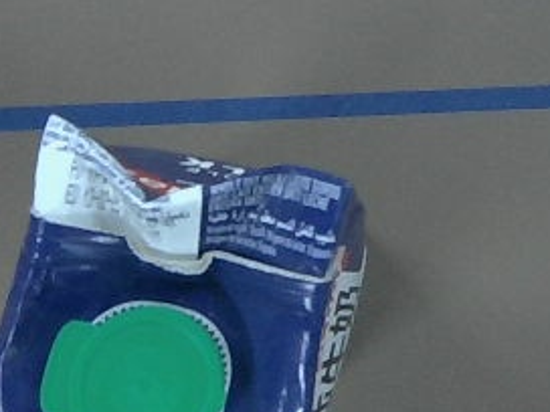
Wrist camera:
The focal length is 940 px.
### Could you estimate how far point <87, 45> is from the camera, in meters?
0.41

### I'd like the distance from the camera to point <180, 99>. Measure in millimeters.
404

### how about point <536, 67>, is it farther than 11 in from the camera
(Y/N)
Y

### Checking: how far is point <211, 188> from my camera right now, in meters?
0.20

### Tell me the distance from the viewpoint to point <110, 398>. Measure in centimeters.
20

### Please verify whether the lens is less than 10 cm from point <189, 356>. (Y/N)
N

